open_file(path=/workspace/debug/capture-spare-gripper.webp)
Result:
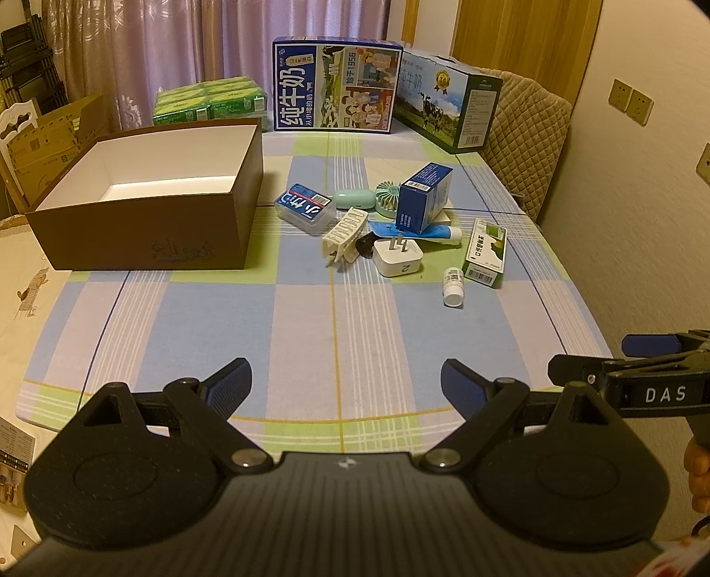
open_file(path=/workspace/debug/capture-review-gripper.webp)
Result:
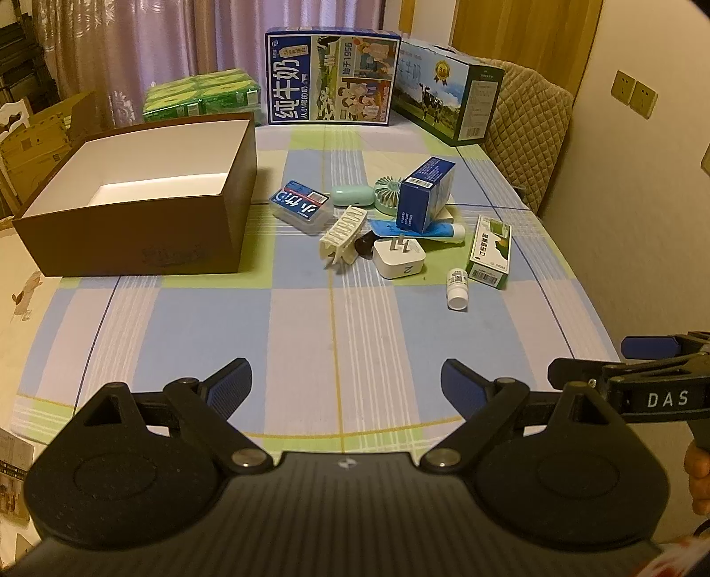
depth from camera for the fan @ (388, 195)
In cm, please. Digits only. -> 48.7
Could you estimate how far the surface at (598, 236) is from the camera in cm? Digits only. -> 82.1
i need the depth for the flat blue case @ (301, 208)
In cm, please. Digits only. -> 44.8
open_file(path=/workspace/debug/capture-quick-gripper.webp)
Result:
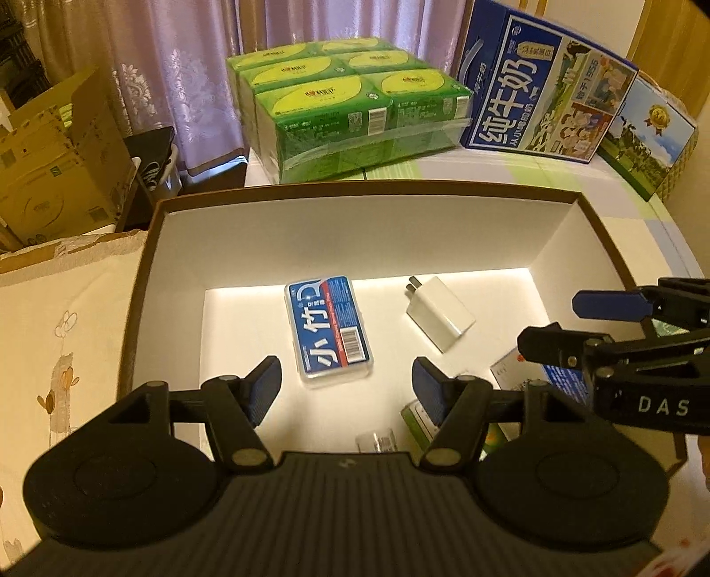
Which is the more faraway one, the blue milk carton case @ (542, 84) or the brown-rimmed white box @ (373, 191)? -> blue milk carton case
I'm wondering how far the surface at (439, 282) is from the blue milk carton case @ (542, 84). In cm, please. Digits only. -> 34.6
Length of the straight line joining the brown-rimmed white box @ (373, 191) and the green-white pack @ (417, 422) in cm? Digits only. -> 17.1
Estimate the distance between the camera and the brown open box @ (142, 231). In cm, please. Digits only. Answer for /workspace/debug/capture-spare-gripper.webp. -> 35.6
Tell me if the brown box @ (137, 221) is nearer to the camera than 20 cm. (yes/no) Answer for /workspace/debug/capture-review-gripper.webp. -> No.
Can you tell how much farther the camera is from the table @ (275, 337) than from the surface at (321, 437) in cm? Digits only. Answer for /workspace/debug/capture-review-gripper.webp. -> 6.8
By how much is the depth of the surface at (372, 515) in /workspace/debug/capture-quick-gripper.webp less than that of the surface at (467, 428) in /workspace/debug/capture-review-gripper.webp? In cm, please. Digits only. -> 2.4
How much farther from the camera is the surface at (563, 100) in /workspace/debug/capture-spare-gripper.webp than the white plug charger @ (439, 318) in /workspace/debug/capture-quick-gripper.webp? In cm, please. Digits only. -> 51.6
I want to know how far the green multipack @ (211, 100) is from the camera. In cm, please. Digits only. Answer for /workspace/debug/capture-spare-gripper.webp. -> 62.3
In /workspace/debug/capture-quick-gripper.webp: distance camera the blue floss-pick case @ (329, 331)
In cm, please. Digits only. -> 24.6
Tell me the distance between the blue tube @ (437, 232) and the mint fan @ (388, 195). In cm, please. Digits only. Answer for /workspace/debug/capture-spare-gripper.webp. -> 10.4
